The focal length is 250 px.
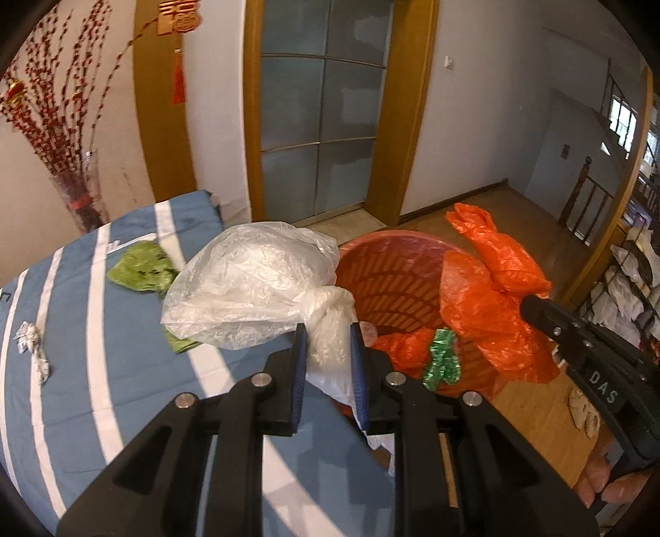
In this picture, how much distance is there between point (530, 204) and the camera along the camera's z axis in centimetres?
263.2

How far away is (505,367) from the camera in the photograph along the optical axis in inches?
4.72

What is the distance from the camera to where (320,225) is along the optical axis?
1.638 m

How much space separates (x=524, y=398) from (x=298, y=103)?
1.822 m

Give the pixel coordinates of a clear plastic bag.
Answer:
(251,284)

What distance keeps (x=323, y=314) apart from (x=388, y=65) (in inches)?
63.99

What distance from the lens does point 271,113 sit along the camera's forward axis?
102.2cm

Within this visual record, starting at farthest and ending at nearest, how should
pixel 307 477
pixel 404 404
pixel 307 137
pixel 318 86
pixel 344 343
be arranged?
pixel 307 137 > pixel 318 86 > pixel 307 477 > pixel 344 343 > pixel 404 404

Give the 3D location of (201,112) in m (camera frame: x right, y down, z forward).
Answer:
(-0.405, -0.500, 0.616)

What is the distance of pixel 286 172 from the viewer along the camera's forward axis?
129.8cm

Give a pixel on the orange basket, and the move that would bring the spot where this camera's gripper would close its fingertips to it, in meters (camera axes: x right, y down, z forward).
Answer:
(392, 264), offset (0.105, -0.045, 0.275)

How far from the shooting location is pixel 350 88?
114.3 cm

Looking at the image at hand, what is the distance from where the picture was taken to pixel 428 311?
440 millimetres

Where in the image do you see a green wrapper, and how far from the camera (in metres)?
(140, 269), 0.256 metres

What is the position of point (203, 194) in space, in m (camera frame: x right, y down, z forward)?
(-0.238, -0.145, 0.427)

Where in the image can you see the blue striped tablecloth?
(95, 330)

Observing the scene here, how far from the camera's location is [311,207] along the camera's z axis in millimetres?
1567

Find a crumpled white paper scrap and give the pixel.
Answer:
(30, 343)

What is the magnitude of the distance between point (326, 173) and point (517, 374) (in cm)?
149.8

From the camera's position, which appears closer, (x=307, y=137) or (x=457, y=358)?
(x=457, y=358)

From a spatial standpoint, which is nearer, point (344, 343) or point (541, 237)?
point (344, 343)

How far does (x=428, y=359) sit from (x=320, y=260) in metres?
0.307
